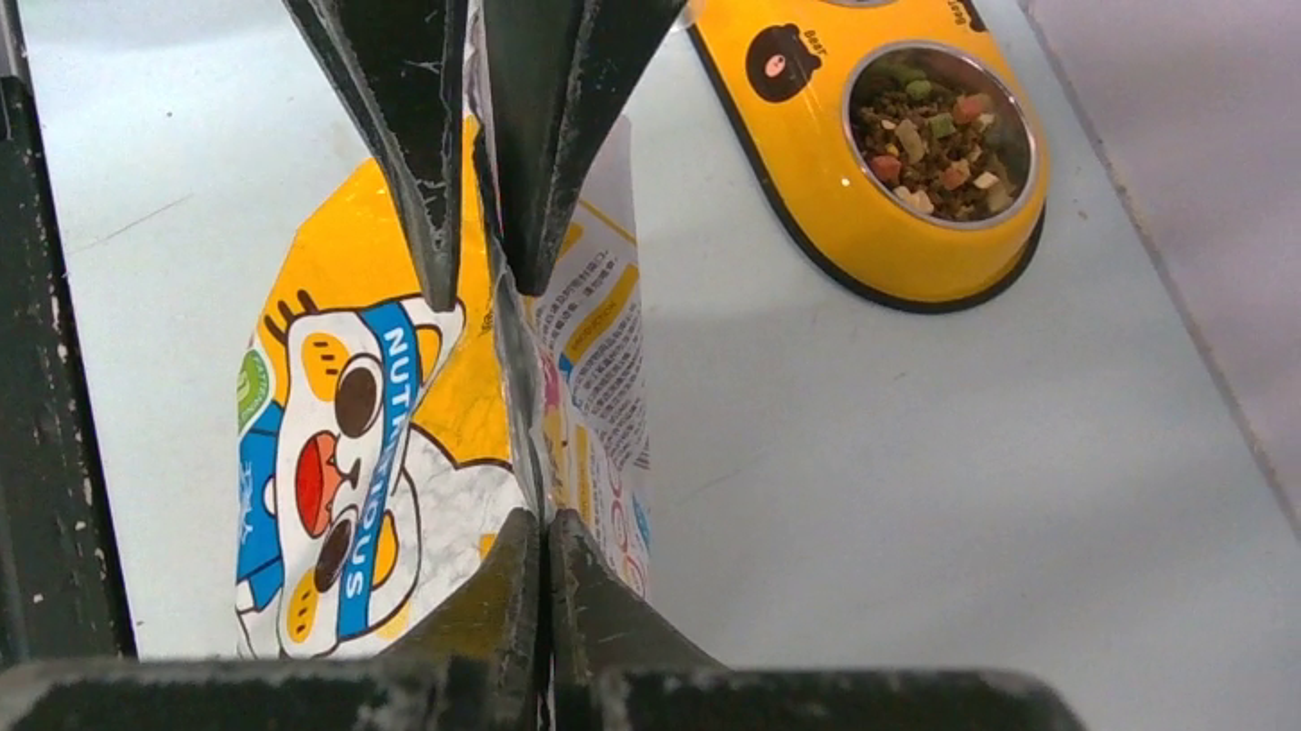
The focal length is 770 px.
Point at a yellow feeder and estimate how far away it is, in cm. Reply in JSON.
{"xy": [839, 215], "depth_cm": 48.4}
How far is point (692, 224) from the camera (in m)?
0.496
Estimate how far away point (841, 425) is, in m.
0.475
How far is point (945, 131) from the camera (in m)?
0.504
